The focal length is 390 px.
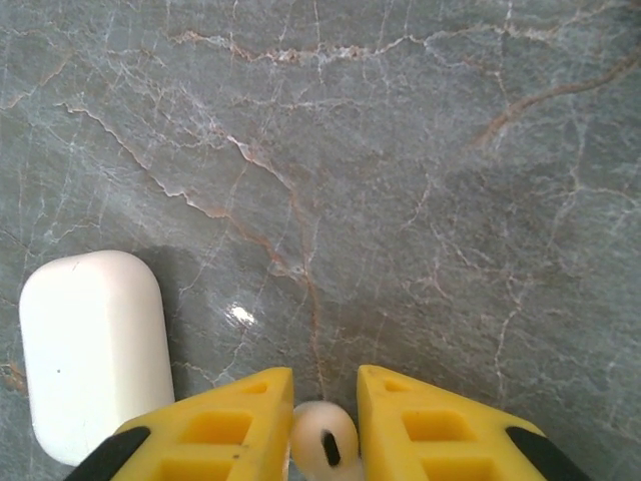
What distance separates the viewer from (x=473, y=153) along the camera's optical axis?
8.2 cm

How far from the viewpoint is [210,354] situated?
4.33 inches

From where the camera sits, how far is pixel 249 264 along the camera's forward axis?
0.104 metres

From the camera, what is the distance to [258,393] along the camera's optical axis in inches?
3.09

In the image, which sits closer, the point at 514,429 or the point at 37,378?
the point at 514,429

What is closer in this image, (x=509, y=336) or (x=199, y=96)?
(x=509, y=336)

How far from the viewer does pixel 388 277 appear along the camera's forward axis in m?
0.090

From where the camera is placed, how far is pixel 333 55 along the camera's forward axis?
0.093 m

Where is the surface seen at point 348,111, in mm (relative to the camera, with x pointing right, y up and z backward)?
(6, 29, -92)

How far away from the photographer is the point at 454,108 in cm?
8.3

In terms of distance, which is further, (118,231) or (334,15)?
(118,231)

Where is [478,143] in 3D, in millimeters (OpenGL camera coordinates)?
(32, 20, -82)

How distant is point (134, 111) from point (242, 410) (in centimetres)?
9.3

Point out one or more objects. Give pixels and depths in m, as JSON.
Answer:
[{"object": "worktop", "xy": [401, 150], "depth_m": 0.088}, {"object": "white earbud", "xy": [323, 442], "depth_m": 0.085}]

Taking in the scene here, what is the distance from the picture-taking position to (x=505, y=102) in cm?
8.0

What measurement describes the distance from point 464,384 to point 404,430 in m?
0.028

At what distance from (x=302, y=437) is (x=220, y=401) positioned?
23 millimetres

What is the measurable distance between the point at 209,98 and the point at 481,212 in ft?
0.249
